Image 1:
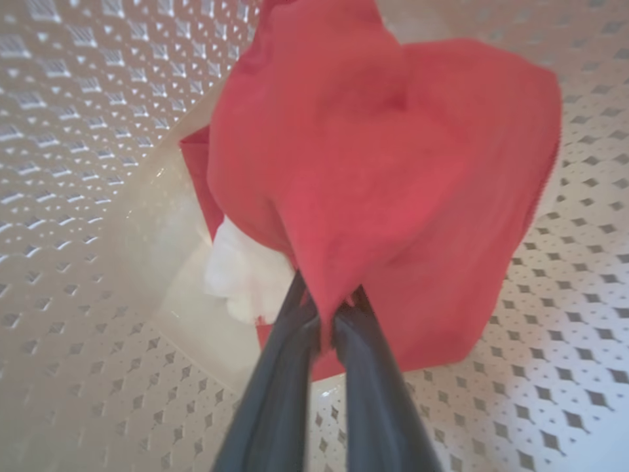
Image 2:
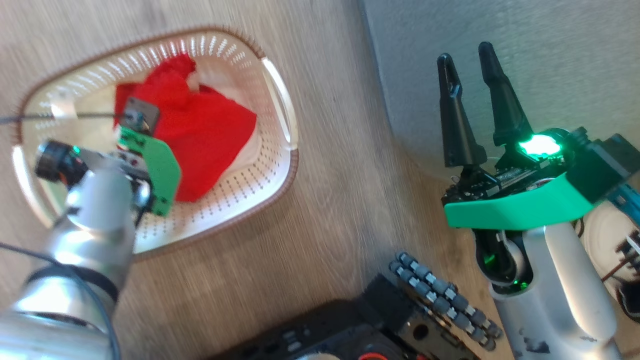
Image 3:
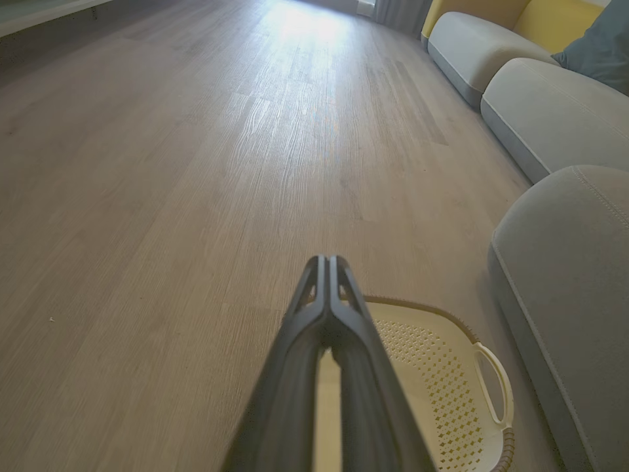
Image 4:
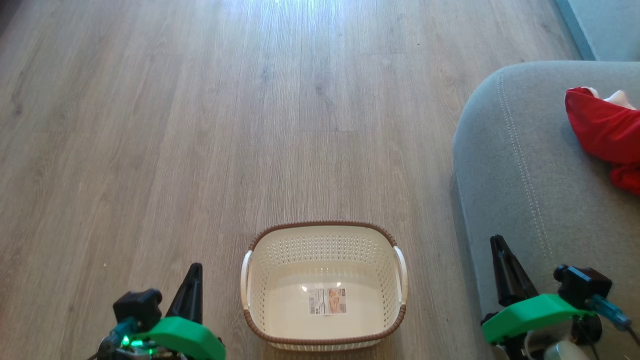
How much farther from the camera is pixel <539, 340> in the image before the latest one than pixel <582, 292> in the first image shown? 14.5in
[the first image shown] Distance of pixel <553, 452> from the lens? 4.8in
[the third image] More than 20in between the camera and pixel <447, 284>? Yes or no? yes
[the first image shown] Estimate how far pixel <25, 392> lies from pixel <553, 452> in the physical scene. 8.5in
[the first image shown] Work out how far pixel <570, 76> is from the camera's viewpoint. 4.9in
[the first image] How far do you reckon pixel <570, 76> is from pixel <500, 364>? 5.6in
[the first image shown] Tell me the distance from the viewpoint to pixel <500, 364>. 6.4in
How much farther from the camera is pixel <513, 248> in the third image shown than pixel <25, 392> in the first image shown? 19.2in
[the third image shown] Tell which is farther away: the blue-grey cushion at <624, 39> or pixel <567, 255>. the blue-grey cushion at <624, 39>
